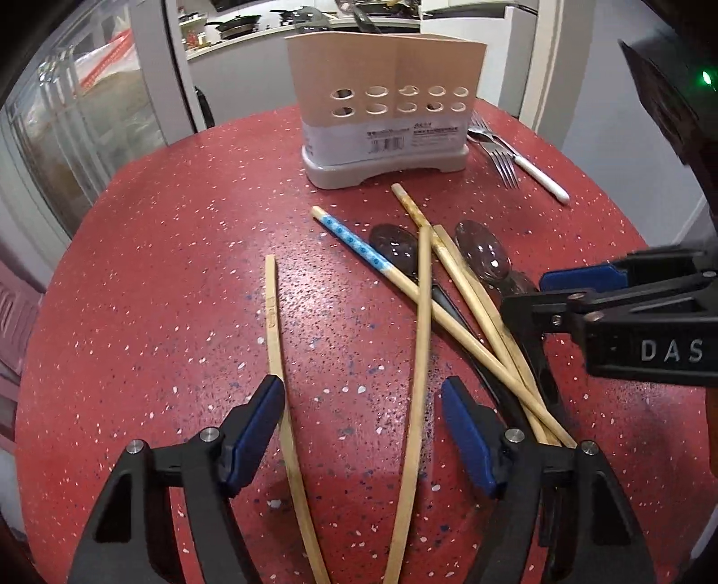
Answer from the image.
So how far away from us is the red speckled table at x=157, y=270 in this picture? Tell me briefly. It's 17.6 cm away.
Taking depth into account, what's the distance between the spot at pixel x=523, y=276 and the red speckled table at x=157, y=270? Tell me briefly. Around 27.1 cm, point to point.
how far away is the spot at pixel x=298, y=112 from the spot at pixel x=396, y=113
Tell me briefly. 28.5 cm
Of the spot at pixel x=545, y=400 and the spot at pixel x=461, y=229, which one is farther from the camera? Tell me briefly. The more distant is the spot at pixel x=461, y=229.
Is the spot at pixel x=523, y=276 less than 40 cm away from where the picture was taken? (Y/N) Y
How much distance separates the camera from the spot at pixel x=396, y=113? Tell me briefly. Around 16.8 cm.
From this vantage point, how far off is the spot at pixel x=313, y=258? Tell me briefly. 17.3 cm or so.
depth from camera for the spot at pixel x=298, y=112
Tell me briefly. Somewhere near 35.6 cm.
